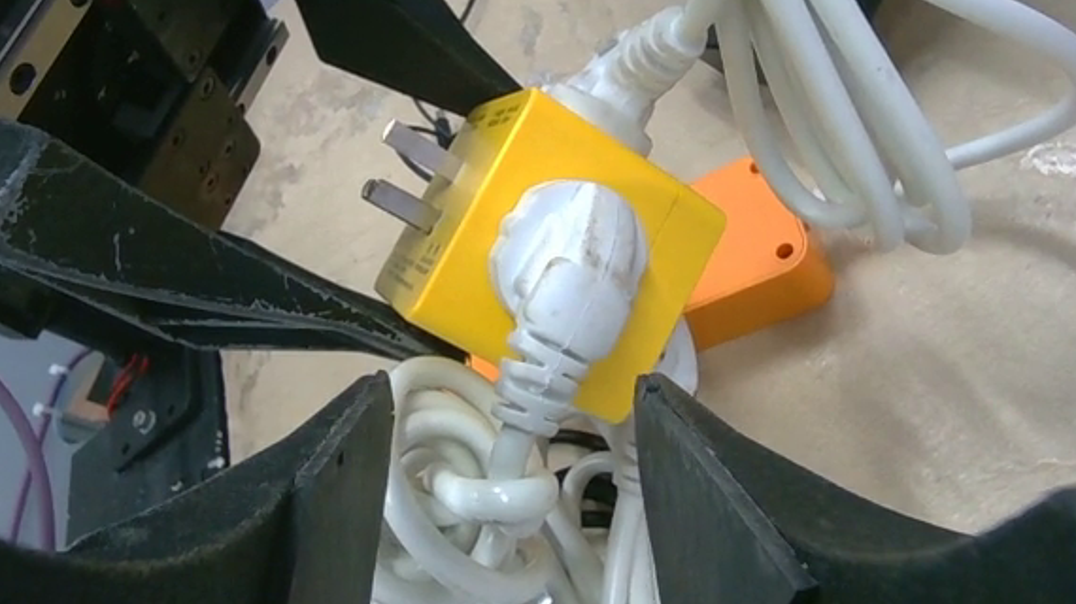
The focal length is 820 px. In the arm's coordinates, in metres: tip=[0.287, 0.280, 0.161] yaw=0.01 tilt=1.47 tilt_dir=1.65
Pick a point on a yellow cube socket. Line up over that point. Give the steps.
Yellow cube socket: pixel (523, 148)
Spot straight below the gripper: (535, 385)
Gap right in the image ≈ 0.002 m
Gap up in the image ≈ 0.054 m
Image right, in the arm's axes = (cos(yaw), sin(yaw)) = (cos(0.01), sin(0.01)) = (1.000, 0.010)
Image up, in the arm's axes = (-sin(yaw), cos(yaw)) = (-0.010, 1.000)
Move = gap right · image right + gap up · image up = 0.002 · (1.000, 0.010) + 0.054 · (-0.010, 1.000) = (0.001, 0.054) m
Goal = tip + move = (0.287, 0.280) + (0.001, 0.054) = (0.288, 0.334) m
Length of the move = √(0.001² + 0.054²) = 0.054 m
Already lined up (within 0.02 m)? 0.054 ≥ 0.02, so no
